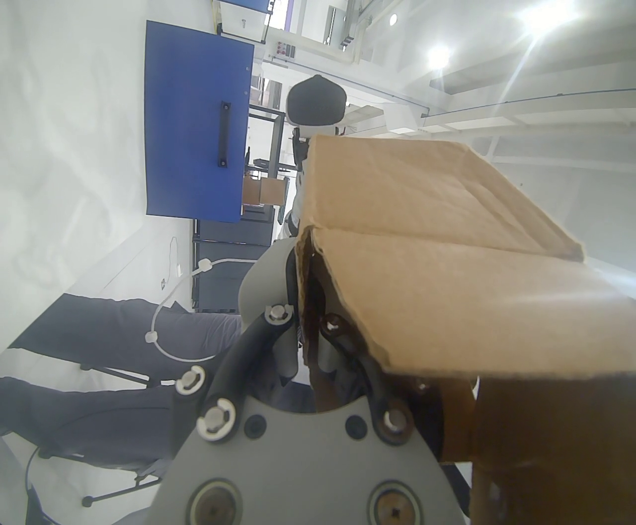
range to the spot at pixel 426,120 ... 5.4m.
camera-to-spot at pixel 513,24 distance ... 3.2m.
3D distance between the spot at pixel 130,275 and the spot at pixel 513,24 ... 6.2m.
